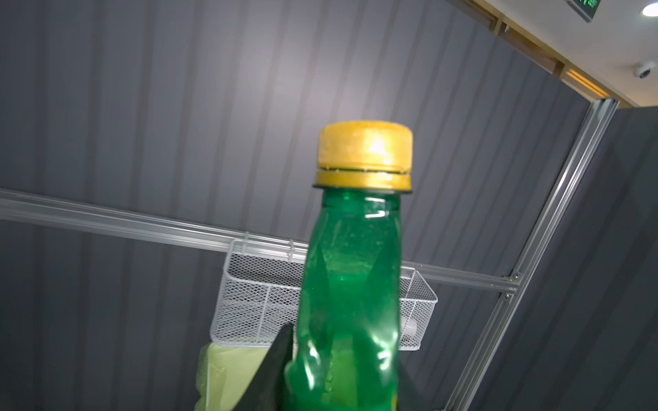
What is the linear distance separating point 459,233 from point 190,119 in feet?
1.986

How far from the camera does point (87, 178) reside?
1.126 ft

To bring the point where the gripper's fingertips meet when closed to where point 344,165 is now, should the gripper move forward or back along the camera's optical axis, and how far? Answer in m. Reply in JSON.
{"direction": "back", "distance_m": 0.031}

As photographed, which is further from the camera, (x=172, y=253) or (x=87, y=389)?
(x=87, y=389)

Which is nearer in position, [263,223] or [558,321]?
[263,223]

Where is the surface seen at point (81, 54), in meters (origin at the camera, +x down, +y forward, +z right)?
(-0.186, 0.304, -0.328)

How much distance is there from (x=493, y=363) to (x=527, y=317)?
17.4 centimetres

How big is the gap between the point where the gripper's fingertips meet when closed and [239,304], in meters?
0.275

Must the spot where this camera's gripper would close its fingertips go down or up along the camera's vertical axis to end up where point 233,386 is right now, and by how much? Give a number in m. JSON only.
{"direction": "down", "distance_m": 0.197}

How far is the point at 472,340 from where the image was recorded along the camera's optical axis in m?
0.716

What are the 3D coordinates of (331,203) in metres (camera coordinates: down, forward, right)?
(0.000, 0.067, 0.001)

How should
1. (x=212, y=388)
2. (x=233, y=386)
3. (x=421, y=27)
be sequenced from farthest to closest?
1. (x=421, y=27)
2. (x=233, y=386)
3. (x=212, y=388)

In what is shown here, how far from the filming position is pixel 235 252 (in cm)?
39.7

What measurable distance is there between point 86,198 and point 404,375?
48.5cm

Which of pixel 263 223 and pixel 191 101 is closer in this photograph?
pixel 191 101

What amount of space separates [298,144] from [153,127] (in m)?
0.220

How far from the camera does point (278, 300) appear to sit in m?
0.340

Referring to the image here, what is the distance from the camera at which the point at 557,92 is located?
0.526 meters

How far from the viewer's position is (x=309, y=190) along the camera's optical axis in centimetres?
43.7

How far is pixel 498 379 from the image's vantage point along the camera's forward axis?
0.679 meters

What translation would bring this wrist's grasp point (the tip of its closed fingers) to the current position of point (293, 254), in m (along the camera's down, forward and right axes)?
(0.036, 0.347, -0.068)

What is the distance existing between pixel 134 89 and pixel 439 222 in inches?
24.01

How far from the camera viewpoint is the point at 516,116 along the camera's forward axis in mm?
512

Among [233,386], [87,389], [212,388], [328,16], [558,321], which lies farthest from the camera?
[558,321]

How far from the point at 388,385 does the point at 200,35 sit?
0.432m

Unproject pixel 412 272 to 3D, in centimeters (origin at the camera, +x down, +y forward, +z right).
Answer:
(14.3, 53.4, 19.1)

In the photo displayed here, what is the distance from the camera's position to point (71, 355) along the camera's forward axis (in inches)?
16.12
